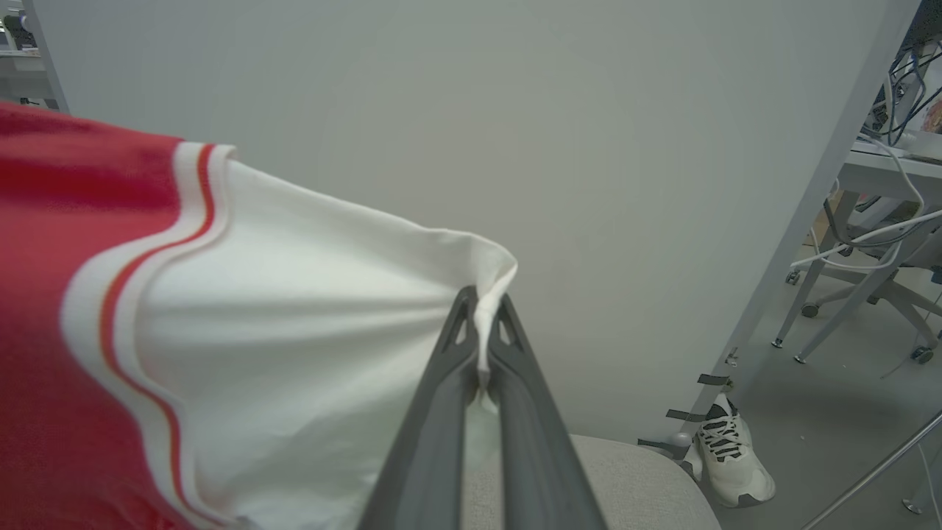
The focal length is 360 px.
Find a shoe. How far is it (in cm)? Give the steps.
Pixel: (740, 479)
Endpoints: (706, 465), (752, 443)
Apparent size = √((752 - 706)² + (465 - 443)²) = 51 px
Actual size ≈ 10.6 cm
Depth = focal length × actual size / apparent size = 360 × 10.6 / 51 = 74.8 cm
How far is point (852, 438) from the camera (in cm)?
101.0
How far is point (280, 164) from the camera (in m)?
0.577
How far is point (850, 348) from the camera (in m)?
1.384
